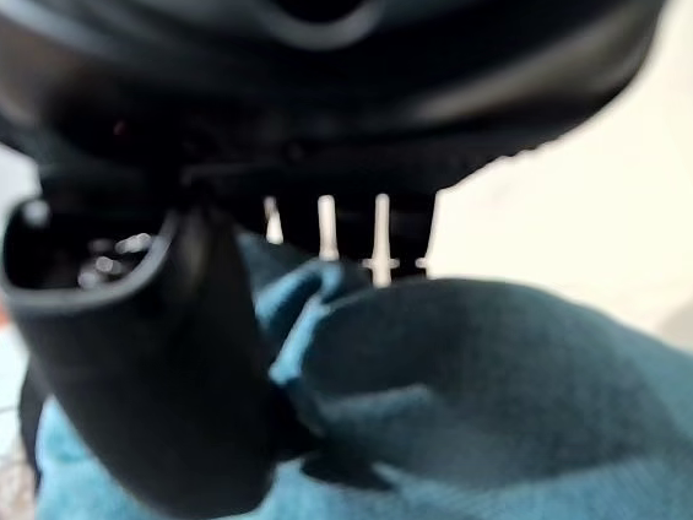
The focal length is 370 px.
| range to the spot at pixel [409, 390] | 9.9 centimeters |
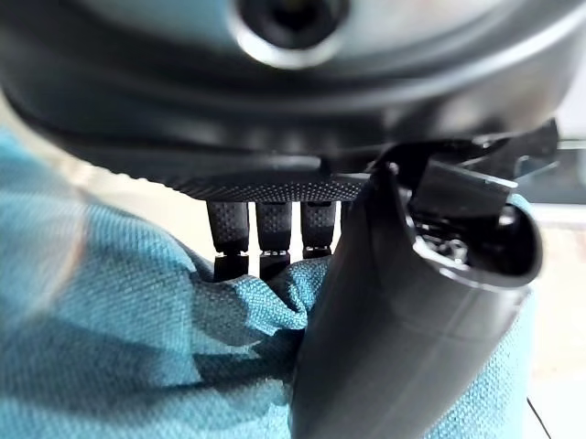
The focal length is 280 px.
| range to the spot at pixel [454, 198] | 6.5 centimeters |
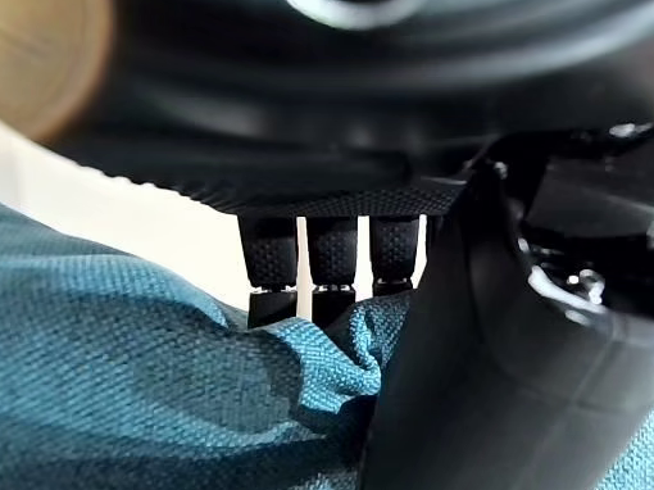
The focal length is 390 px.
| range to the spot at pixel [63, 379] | 11.0 centimeters |
